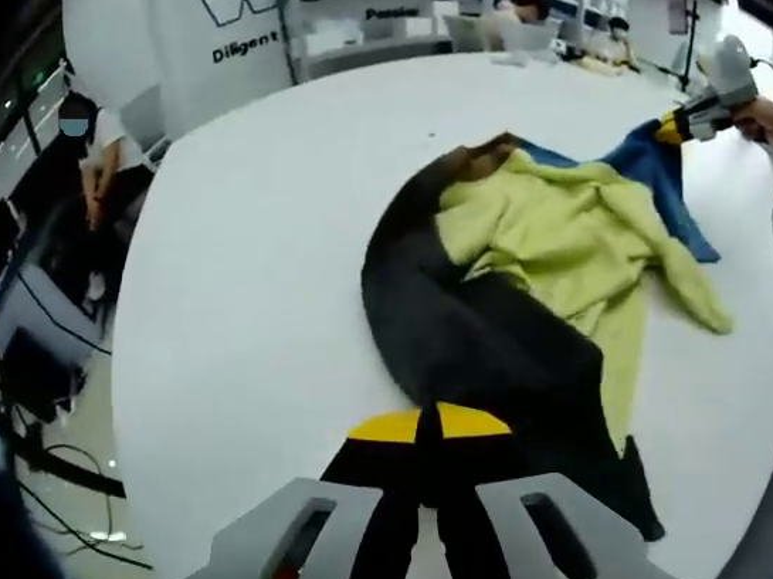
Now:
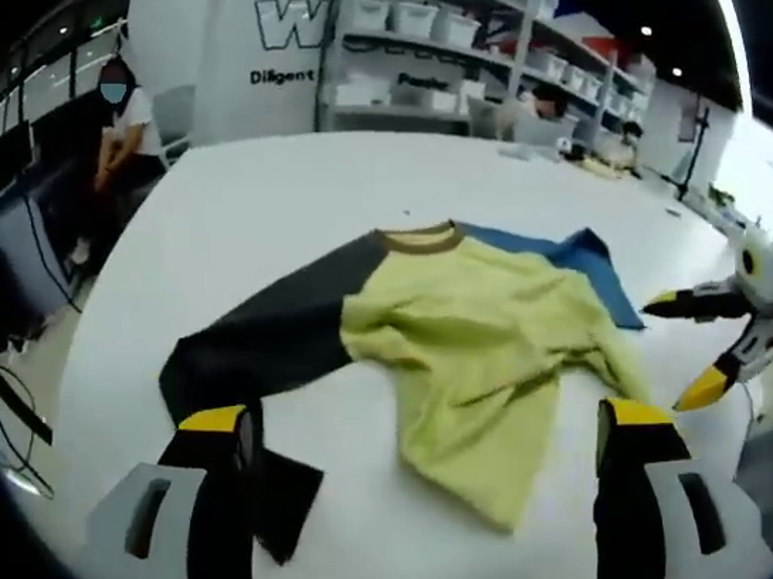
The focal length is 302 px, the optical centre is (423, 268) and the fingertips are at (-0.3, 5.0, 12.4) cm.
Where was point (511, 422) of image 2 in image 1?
[607, 336]
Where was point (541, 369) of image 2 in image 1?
[628, 278]
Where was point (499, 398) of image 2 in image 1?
[592, 314]
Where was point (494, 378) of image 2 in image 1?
[586, 294]
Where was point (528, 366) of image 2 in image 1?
[616, 277]
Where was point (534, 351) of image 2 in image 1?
[618, 261]
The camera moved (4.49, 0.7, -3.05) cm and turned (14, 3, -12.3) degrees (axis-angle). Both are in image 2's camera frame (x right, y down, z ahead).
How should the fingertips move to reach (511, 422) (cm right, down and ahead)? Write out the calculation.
Match in image 1: (607, 336)
Lens distortion: too large to triangulate
Estimated depth: about 20.6 cm
Right of the camera: about 6.9 cm
Down from the camera: about 12.0 cm
Offset = (right, down, depth) - fingertips = (6.9, 12.0, 20.6) - (-0.3, 5.0, 12.4) = (7.2, 7.0, 8.2) cm
Between the fingers? no
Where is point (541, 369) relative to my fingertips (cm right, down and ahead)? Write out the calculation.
Match in image 1: (628, 278)
Lens distortion: too large to triangulate
Estimated depth: about 22.6 cm
Right of the camera: about 9.7 cm
Down from the camera: about 8.4 cm
Offset = (right, down, depth) - fingertips = (9.7, 8.4, 22.6) - (-0.3, 5.0, 12.4) = (10.0, 3.4, 10.2) cm
Between the fingers? no
